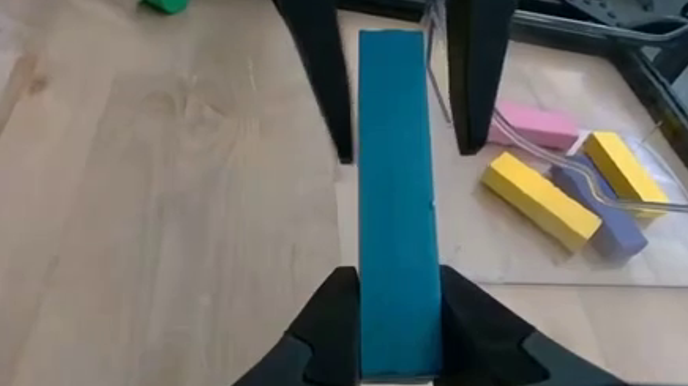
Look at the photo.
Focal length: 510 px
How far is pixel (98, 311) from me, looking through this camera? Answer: About 8.8 in
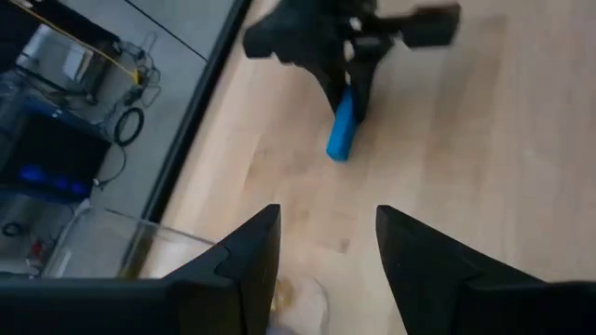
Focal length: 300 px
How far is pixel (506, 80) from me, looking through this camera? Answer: About 10.0 in
